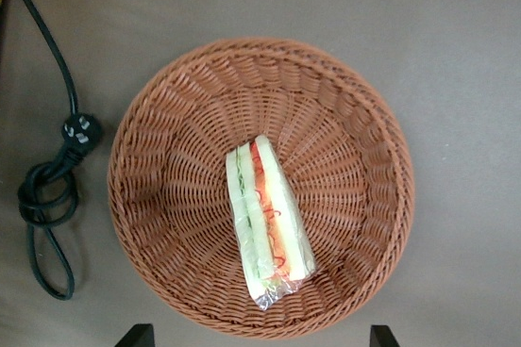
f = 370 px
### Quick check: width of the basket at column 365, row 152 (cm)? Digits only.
28.8

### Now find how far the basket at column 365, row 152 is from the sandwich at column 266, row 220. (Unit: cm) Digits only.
12.6

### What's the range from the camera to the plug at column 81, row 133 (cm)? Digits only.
35.9

